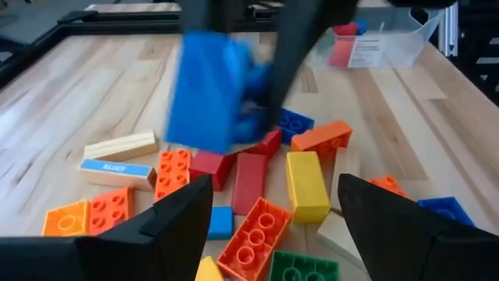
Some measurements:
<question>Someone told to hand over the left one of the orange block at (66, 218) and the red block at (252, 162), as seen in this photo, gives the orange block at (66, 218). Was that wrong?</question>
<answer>no</answer>
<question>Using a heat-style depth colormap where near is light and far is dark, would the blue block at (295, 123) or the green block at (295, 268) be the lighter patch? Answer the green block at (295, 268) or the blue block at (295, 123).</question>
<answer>the green block</answer>
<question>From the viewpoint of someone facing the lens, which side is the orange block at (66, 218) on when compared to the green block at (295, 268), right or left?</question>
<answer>right</answer>
